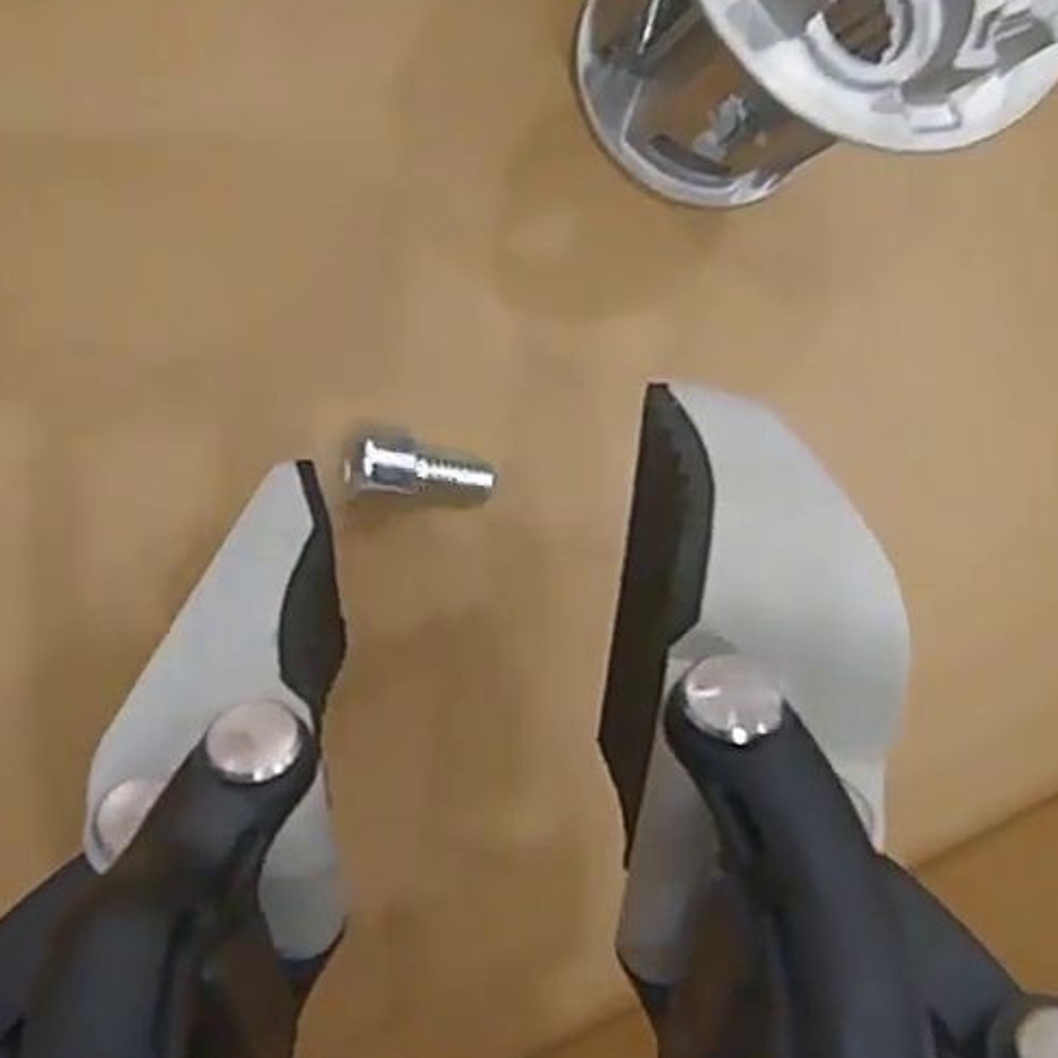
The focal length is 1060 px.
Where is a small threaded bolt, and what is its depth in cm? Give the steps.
Position in the image: (384, 460)
Edge pixels: (345, 455), (496, 474)
Apparent size = √((496 − 345)² + (474 − 455)²) = 152 px
Actual size ≈ 2.2 cm
Depth = focal length × actual size / apparent size = 1060 × 2.2 / 152 = 15.3 cm
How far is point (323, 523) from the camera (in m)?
0.11
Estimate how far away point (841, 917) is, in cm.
7.0
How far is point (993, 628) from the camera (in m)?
0.18
